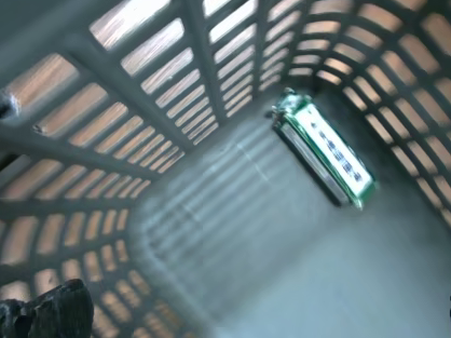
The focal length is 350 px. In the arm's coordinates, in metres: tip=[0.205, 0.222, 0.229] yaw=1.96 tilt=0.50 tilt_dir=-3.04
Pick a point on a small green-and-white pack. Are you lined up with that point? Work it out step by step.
Small green-and-white pack: pixel (325, 152)
Going straight down, the gripper lands at: (234, 219)
Gap right in the image ≈ 0.071 m
Gap up in the image ≈ 0.057 m
Image right, in the arm's axes = (cos(yaw), sin(yaw)) = (cos(1.96), sin(1.96)) = (-0.379, 0.925)
Image up, in the arm's axes = (-sin(yaw), cos(yaw)) = (-0.925, -0.379)
Move = gap right * image right + gap up * image up = 0.071 * (-0.379, 0.925) + 0.057 * (-0.925, -0.379) = (-0.080, 0.044) m
Target = tip + move = (0.205, 0.222) + (-0.080, 0.044) = (0.125, 0.266) m
Distance to move = sqrt((-0.080)^2 + 0.044^2) = 0.091 m
Lined up (within 0.02 m)? 0.091 >= 0.02, so no
